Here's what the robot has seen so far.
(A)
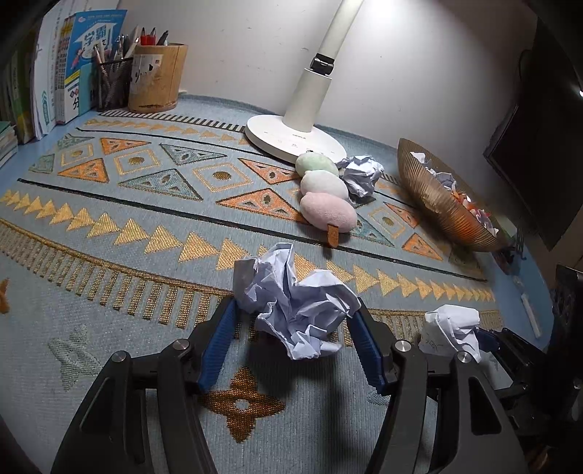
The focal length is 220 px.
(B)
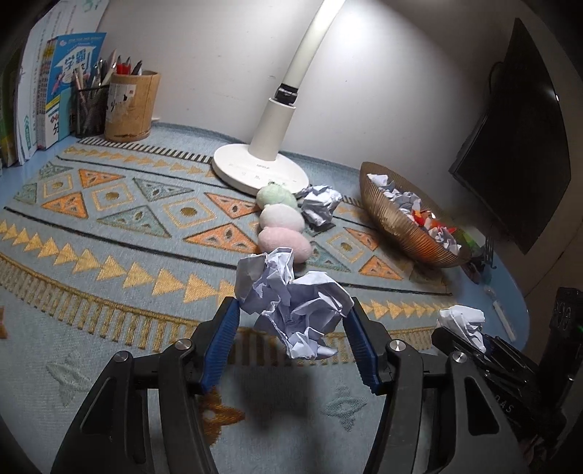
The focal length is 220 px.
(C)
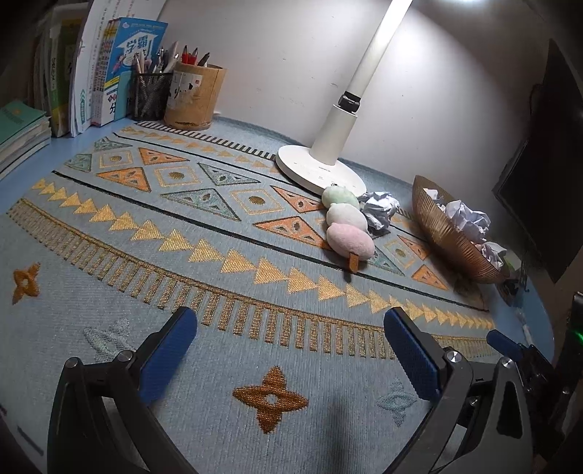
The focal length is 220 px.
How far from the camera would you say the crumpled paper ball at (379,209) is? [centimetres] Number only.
27
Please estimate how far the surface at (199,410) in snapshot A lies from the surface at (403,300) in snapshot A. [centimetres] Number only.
18
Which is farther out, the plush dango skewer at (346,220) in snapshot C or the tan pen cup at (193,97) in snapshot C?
tan pen cup
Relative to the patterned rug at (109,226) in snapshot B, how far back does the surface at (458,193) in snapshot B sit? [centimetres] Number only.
35
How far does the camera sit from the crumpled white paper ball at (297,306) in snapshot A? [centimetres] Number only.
11
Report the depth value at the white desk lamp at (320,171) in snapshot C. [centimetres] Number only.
33
